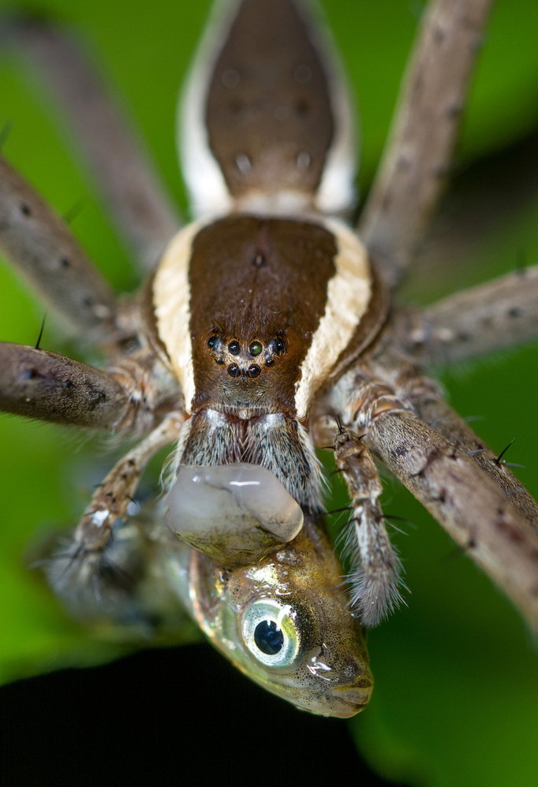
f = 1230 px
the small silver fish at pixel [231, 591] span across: 0.6 centimeters
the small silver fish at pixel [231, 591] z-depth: 4.1 centimeters
